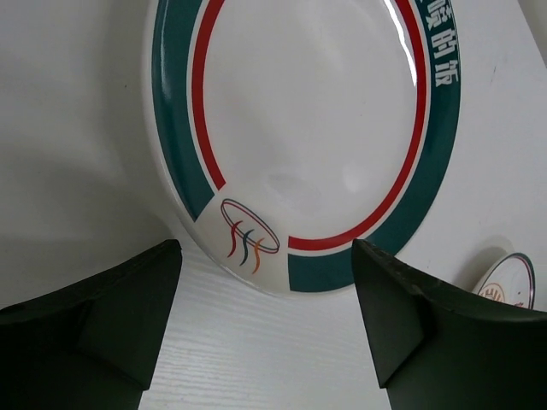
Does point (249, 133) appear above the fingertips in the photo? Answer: Yes.
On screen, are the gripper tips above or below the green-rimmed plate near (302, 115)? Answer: The gripper tips appear below the green-rimmed plate near (302, 115) in the camera image.
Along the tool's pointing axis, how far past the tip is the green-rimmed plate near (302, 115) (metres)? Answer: The fingertips would draw even with the green-rimmed plate after a forward move of 0.068 m.
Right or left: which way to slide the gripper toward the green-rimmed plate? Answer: To center on the green-rimmed plate, the arm must translate right.
